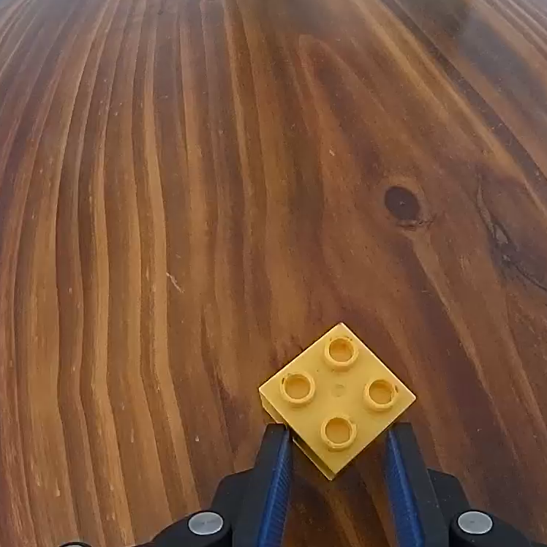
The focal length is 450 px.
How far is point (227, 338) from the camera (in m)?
0.14
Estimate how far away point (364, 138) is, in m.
0.19
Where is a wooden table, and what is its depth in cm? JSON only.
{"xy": [123, 200], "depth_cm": 16.7}
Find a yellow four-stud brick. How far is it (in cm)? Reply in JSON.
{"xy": [338, 390], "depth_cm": 11.9}
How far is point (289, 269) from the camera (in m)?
0.16
